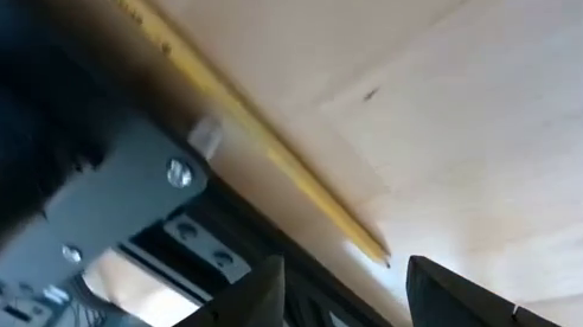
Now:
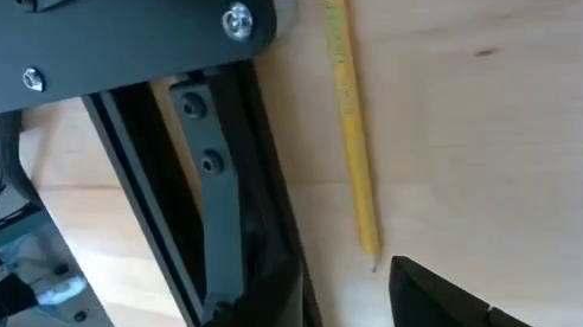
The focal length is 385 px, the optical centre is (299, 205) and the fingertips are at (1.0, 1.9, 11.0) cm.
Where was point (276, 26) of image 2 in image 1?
[205, 157]
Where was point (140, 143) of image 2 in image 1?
[173, 262]
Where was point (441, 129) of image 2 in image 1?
[374, 153]
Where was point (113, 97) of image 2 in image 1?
[132, 242]
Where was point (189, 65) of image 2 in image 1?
[166, 210]
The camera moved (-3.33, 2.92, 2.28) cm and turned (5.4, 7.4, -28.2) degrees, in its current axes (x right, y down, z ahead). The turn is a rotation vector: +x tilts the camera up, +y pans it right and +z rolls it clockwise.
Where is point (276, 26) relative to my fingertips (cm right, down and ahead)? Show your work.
Same point in image 1: (205, 157)
Lens distortion: small
Without the rotation = (205, 157) rotated by (-5.4, -7.4, 28.2) degrees = (180, 139)
Disparity in y = 139 - 26 = 113 px
Pixels from centre = 139 - 205 = -66 px
Depth = (focal length · move down - pixels from centre · move ahead) / disparity = (385 · 2.92 - (-66) · 2.28) / 113 = (1124.2 - (-150.48)) / 113 = 1274.68 / 113 = 11.3 cm
Right of the camera = (x - centre x) · depth / focal length = (276 - 299) · 11.3 / 385 = -0.7 cm
Down from the camera = (y - centre y) · depth / focal length = (26 - 205) · 11.3 / 385 = -5.3 cm
From the fingertips = (right, down, depth) - fingertips = (-0.7, -5.3, 11.3) - (1.0, 1.9, 11.0) = (-1.7, -7.2, 0.3) cm
Would the fingertips close on that exact spot? no
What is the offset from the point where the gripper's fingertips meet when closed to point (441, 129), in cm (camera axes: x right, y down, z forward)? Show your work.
Same point in image 1: (374, 153)
Lens distortion: small
Without the rotation = (374, 153) rotated by (-5.4, -7.4, 28.2) degrees = (332, 218)
Disparity in x = 332 - 441 = -109 px
Pixels from centre = 332 - 299 = 33 px
Depth = (focal length · move right - pixels from centre · move ahead) / disparity = (385 · (-3.33) - 33 · 2.28) / (-109) = (-1282.05 - 75.24) / (-109) = -1357.29 / (-109) = 12.5 cm
Right of the camera = (x - centre x) · depth / focal length = (441 - 299) · 12.5 / 385 = 4.6 cm
Down from the camera = (y - centre y) · depth / focal length = (129 - 205) · 12.5 / 385 = -2.5 cm
From the fingertips = (right, down, depth) - fingertips = (4.6, -2.5, 12.5) - (1.0, 1.9, 11.0) = (3.6, -4.4, 1.5) cm
Would the fingertips close on that exact spot? no
